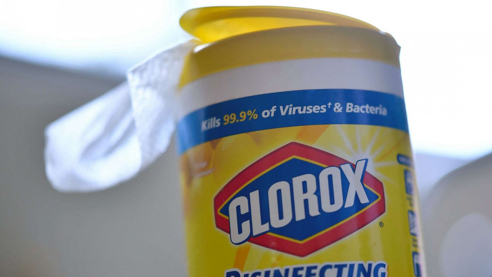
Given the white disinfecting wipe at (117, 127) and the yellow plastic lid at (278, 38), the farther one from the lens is the white disinfecting wipe.
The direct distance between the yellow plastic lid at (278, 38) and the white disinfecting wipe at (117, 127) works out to 97 mm.
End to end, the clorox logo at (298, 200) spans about 57 mm.
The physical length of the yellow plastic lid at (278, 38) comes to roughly 75 mm.
